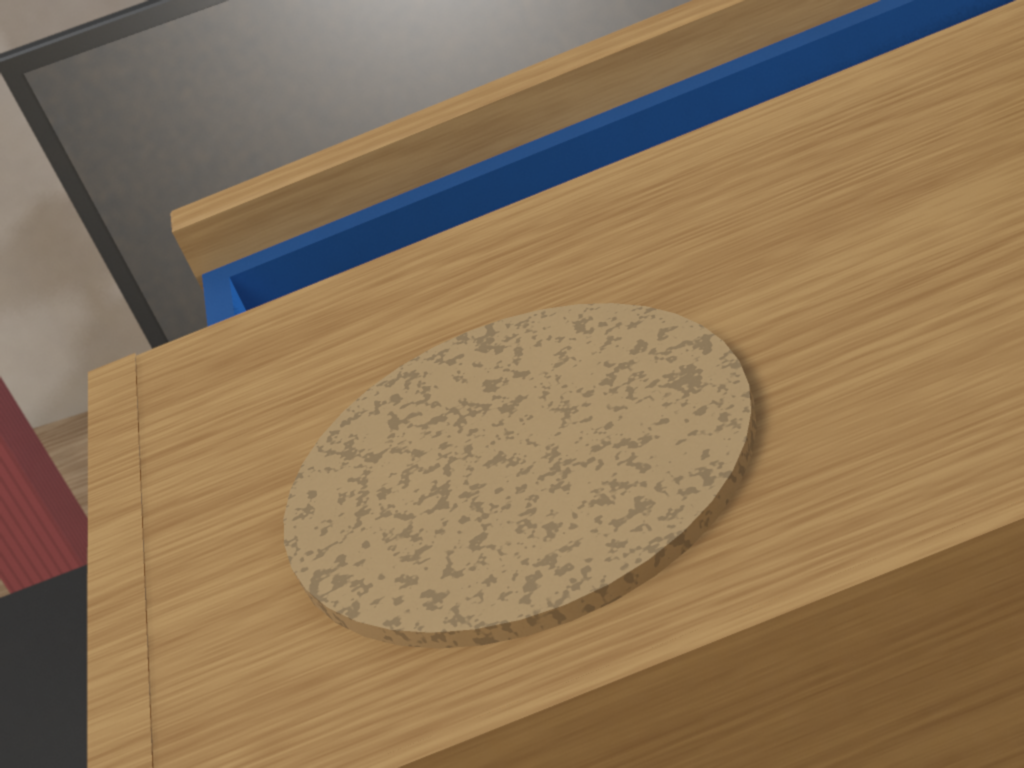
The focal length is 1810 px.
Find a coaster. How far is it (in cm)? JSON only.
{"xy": [520, 475], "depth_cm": 34.1}
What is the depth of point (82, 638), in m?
1.287
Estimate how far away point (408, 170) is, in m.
0.520
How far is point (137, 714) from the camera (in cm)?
32.8
